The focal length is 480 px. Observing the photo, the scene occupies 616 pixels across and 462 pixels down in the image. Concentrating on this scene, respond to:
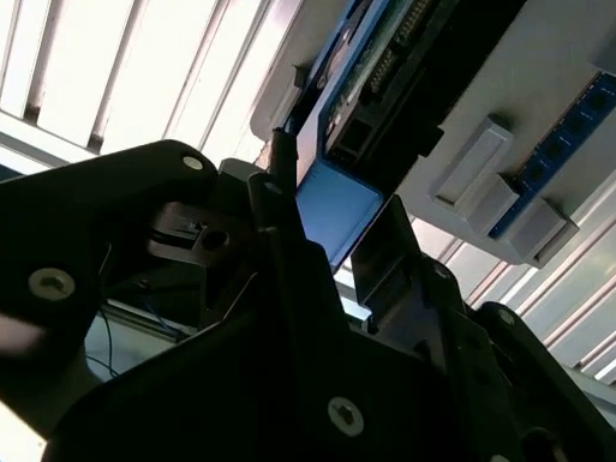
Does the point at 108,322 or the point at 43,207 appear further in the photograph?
the point at 108,322

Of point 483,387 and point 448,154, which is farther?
point 448,154

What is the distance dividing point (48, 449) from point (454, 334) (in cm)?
7.1

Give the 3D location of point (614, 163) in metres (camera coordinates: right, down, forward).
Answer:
(0.182, -0.040, 0.285)

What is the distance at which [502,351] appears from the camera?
0.11m

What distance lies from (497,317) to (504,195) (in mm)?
178

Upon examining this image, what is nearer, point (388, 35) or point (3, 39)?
point (388, 35)

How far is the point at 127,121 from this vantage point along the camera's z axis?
0.28m

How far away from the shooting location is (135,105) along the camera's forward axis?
0.28m

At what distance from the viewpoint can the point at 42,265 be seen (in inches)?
2.67

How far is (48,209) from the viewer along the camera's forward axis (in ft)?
0.25

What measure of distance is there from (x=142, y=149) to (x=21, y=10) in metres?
0.21

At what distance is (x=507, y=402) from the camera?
82 millimetres

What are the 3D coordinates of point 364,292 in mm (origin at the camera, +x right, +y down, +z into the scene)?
(16, 17, 135)

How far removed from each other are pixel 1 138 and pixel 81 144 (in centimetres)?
5.0

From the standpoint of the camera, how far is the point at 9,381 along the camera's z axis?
6.2 cm

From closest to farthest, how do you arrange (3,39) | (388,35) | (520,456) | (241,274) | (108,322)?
(520,456)
(241,274)
(388,35)
(3,39)
(108,322)

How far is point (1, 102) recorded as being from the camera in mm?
275

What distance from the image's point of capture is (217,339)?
0.08 meters

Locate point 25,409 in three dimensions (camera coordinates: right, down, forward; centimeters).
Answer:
(-3.6, 2.3, 6.0)

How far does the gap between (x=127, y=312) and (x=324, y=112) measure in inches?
49.26

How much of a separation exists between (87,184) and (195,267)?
32 mm

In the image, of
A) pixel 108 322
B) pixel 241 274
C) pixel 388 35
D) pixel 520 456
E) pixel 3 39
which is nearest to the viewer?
pixel 520 456
